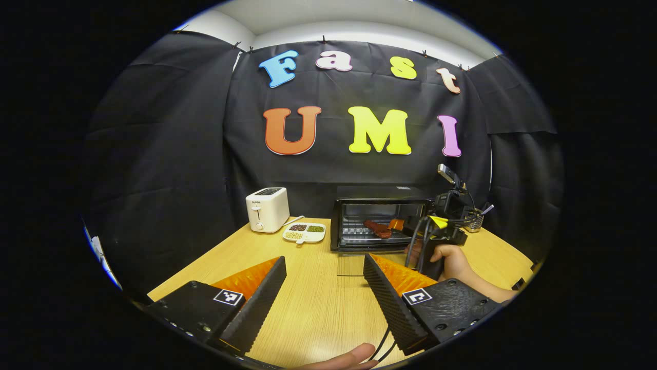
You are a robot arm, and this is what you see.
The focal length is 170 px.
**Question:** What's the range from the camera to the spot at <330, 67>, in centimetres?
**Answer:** 73.4

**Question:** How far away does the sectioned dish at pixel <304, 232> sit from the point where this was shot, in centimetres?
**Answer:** 59.8

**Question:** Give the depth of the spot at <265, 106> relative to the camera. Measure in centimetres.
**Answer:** 77.5

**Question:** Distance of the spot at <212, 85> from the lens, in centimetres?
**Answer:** 53.4

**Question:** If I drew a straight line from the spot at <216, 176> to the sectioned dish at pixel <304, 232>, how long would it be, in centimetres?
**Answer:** 56.9

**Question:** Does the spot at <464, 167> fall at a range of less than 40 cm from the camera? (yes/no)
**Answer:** no

